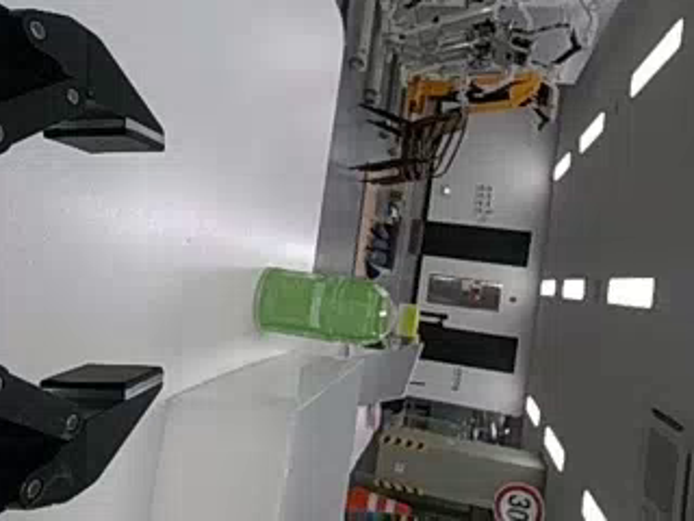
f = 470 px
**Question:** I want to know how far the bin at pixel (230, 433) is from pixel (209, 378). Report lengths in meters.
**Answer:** Approximately 0.078 meters.

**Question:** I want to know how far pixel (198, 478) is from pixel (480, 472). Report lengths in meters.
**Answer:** Approximately 8.439 meters.

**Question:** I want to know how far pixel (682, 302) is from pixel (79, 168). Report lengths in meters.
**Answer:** Approximately 4.379 meters.

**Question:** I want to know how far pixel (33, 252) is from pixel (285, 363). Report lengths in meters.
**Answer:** Approximately 0.292 meters.

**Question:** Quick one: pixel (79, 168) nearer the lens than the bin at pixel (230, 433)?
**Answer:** yes

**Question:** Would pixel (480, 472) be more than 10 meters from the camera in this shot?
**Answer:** no

